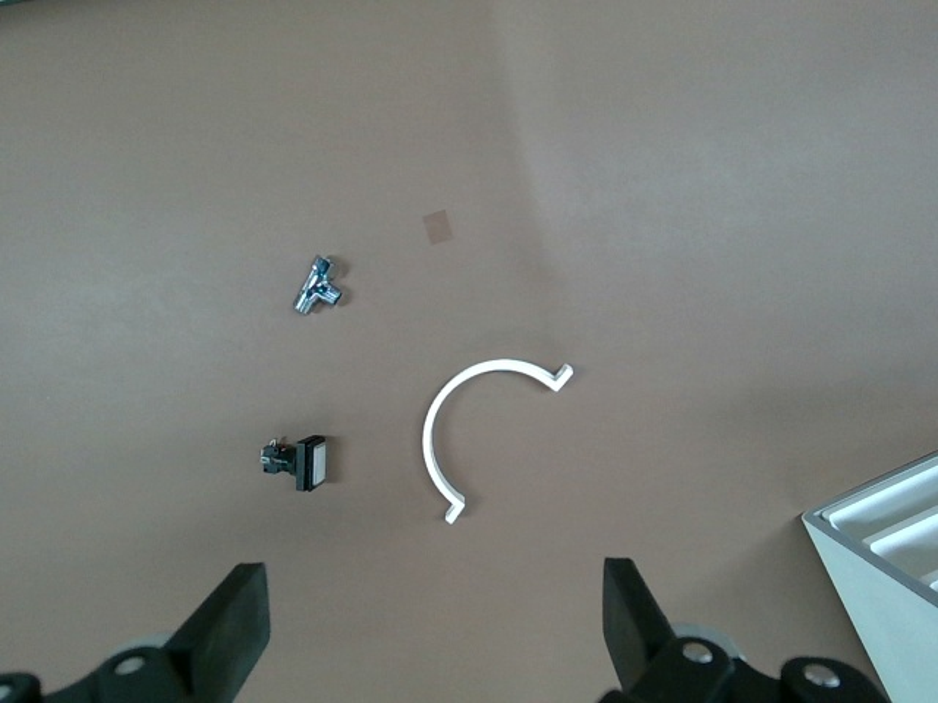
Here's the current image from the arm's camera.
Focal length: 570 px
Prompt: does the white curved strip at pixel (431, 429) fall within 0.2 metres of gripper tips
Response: no

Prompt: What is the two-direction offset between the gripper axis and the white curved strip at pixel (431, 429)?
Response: left by 0.033 metres; down by 0.048 metres

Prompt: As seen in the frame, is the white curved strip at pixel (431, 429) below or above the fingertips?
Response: above

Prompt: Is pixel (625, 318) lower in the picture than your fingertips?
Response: no

